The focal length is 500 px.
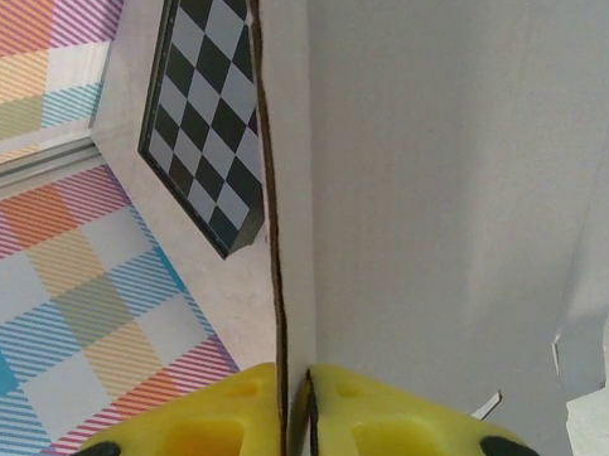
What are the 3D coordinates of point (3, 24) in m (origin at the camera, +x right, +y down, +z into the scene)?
(-0.322, -0.217, 0.503)

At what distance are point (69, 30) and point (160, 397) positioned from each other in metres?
0.521

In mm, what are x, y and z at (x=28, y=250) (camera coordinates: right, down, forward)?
(-415, 33, 730)

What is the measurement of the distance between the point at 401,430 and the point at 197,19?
422 mm

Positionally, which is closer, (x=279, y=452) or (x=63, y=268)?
(x=279, y=452)

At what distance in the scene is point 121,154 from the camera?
0.736 m

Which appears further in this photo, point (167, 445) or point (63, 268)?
point (63, 268)

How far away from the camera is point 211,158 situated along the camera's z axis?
49.5 cm

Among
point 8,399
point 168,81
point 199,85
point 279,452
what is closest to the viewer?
point 279,452

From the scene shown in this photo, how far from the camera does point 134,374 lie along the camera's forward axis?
0.735 m

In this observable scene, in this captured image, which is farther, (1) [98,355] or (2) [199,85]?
(1) [98,355]

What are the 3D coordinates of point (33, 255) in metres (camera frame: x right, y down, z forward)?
(-0.408, 0.041, 0.731)

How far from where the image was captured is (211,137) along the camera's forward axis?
0.480 meters

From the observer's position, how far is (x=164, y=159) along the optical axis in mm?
562

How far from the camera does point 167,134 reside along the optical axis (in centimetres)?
53.5

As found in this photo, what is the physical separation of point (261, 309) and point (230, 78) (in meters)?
0.311

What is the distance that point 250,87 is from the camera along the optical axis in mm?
414

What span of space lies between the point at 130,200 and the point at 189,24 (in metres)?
0.475

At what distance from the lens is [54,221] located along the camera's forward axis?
2.514 ft

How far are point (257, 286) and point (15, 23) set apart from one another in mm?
403

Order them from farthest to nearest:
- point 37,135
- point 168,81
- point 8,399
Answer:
1. point 37,135
2. point 8,399
3. point 168,81

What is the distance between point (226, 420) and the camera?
0.072 meters

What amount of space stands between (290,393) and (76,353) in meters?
0.726
